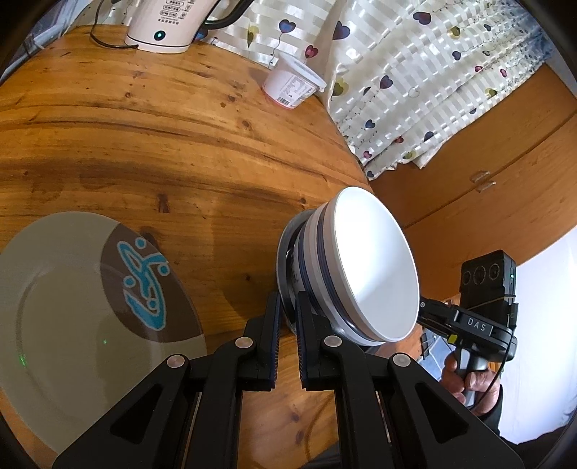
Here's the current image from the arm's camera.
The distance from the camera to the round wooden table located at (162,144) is 17.9 centimeters.
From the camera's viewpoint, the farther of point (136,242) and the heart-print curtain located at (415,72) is the heart-print curtain located at (415,72).
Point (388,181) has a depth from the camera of 101.9 centimeters.
